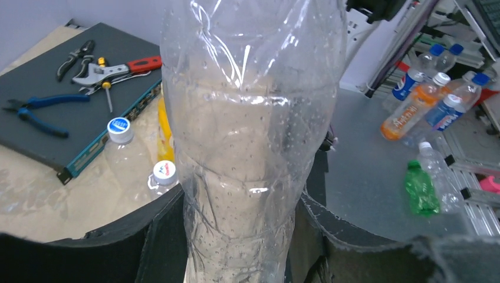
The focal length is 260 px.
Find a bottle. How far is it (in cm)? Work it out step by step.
Pixel: (426, 94)
Edges: (408, 98), (424, 114)
Size in the image = √((424 - 408)² + (114 - 98)²) = 23 px
Real size ≈ 6.0 cm
Distance = focal length · real size / size in the image = 260 · 6.0 / 23 = 67.8 cm
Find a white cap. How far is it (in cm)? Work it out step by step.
Pixel: (120, 131)
Edges: (116, 118), (124, 143)
Size in the image = √((124 - 116)² + (143 - 118)²) = 26 px
Real size ≈ 3.8 cm
Distance = focal length · real size / size in the image = 260 · 3.8 / 26 = 38.0 cm
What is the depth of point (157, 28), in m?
0.836
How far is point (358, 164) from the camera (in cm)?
68.7
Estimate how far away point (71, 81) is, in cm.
60.2
